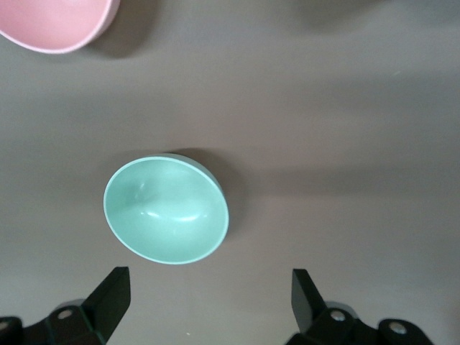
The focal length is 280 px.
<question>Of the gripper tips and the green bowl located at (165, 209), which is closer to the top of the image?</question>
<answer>the green bowl located at (165, 209)</answer>
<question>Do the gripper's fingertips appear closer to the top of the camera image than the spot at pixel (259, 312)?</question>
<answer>yes</answer>
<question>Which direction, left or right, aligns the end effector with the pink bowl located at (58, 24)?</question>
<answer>left</answer>
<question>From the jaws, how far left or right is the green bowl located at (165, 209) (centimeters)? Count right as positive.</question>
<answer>-7.1</answer>
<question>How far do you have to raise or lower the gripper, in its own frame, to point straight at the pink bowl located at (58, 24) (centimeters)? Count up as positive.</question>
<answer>18.6</answer>
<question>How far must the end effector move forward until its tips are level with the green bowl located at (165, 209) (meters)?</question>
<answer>0.187</answer>
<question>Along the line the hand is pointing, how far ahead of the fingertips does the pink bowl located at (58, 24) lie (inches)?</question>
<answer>4.6</answer>
